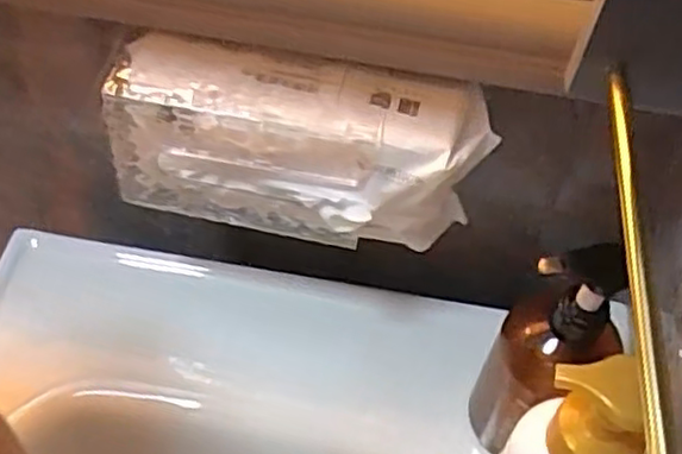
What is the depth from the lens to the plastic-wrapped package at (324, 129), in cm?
51.6
